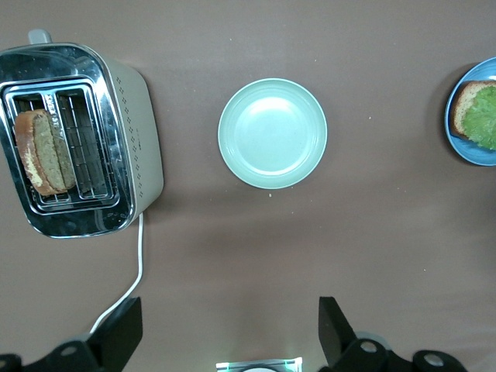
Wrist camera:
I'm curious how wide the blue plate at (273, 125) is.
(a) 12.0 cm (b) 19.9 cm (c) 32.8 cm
b
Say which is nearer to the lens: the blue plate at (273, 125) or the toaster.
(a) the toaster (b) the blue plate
a
